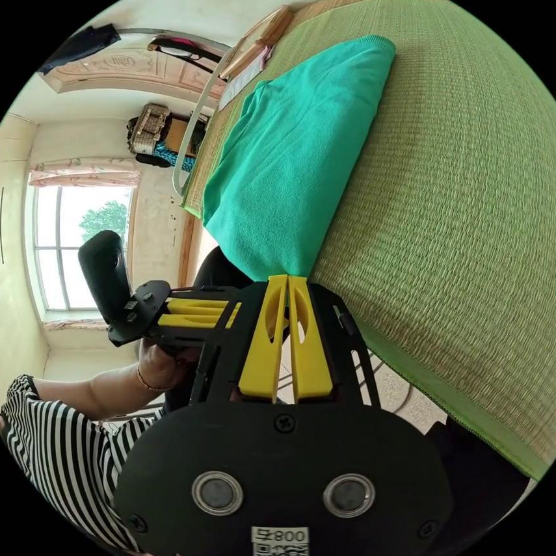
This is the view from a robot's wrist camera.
pixel column 183, row 276 range from camera - 10 ft
distance camera to pixel column 157, row 174 - 7 ft
Euclidean distance pixel column 346, row 266 to pixel column 166, row 169 - 11 ft
